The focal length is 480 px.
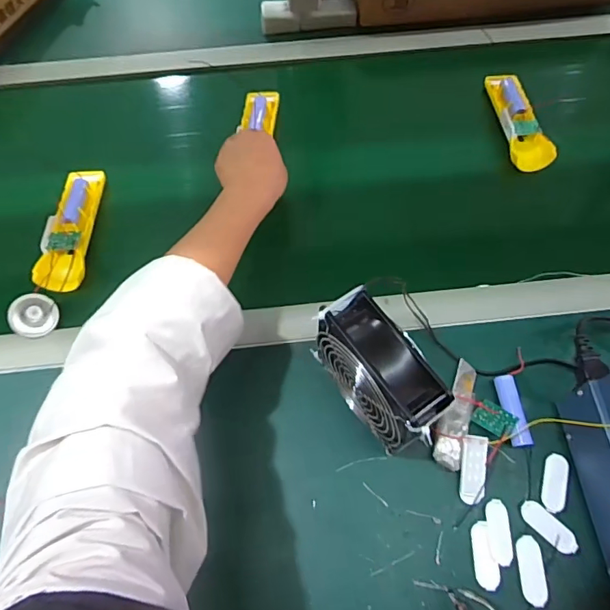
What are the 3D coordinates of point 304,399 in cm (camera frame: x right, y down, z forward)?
(0.0, 9.2, 46.8)

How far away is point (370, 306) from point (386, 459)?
0.490 feet

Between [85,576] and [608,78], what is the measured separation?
120.7 cm

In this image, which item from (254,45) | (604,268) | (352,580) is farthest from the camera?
(604,268)

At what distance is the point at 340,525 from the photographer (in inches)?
16.44

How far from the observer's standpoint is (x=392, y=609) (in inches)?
15.20

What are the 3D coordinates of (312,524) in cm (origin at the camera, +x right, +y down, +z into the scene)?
(0.6, 19.1, 41.9)

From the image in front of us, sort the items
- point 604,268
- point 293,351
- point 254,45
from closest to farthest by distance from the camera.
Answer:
point 293,351 < point 254,45 < point 604,268

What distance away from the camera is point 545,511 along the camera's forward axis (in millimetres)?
414

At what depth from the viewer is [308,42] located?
741 mm

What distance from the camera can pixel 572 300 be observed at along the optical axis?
20.50 inches

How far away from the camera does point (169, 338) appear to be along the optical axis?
0.341 m

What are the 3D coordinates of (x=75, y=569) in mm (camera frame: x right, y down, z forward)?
(-105, 121, 219)

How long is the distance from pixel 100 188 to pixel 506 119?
520mm

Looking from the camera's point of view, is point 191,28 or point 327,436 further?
point 191,28

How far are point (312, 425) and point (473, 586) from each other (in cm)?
18.6

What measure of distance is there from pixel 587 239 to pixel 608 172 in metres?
0.206

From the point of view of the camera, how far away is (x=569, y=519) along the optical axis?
409 millimetres

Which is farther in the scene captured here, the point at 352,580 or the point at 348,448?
the point at 348,448

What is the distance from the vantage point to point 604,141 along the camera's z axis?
1.025m

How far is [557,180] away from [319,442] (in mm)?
1015

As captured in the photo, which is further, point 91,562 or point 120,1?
point 120,1

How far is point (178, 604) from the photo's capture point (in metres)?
0.255
